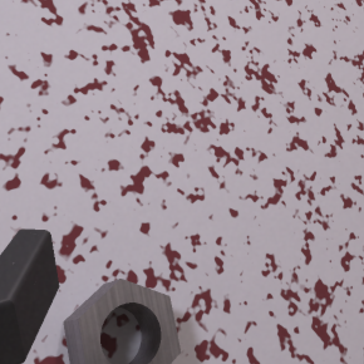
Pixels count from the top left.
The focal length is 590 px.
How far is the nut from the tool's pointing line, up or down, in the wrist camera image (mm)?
down by 56 mm
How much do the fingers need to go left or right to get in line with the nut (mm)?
left by 35 mm
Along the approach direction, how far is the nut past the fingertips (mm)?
38 mm
